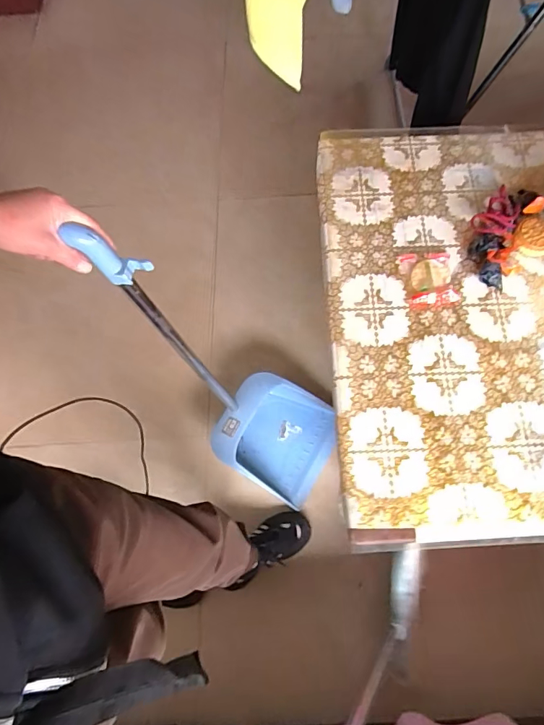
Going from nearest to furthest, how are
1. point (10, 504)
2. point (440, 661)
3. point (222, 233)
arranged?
1. point (10, 504)
2. point (440, 661)
3. point (222, 233)

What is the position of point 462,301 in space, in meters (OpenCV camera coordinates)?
(0.344, -0.111, 0.744)

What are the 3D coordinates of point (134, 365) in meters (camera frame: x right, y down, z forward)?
(-0.373, 0.006, 1.267)

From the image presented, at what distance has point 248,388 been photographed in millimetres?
1099

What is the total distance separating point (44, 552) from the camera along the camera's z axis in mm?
328

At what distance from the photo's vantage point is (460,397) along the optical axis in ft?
2.26

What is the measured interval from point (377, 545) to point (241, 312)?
84.6 centimetres

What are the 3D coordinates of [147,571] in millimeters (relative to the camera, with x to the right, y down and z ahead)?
(-152, 261, 570)

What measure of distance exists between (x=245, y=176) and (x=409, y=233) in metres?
0.86

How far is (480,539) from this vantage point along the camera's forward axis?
618 millimetres

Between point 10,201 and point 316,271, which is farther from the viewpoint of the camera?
point 316,271

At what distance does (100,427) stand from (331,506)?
624mm

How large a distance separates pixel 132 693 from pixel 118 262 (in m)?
0.39

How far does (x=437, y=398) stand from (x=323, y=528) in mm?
503

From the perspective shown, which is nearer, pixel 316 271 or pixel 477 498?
pixel 477 498

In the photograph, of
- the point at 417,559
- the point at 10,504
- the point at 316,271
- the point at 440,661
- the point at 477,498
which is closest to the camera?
the point at 10,504

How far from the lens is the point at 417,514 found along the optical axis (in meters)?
0.64

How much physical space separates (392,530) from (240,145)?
142.1 cm

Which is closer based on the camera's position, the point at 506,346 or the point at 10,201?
the point at 10,201

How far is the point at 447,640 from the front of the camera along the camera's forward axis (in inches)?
32.38

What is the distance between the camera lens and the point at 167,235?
1.50 meters

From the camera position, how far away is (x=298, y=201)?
1.40m

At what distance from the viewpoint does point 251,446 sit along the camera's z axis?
1134mm
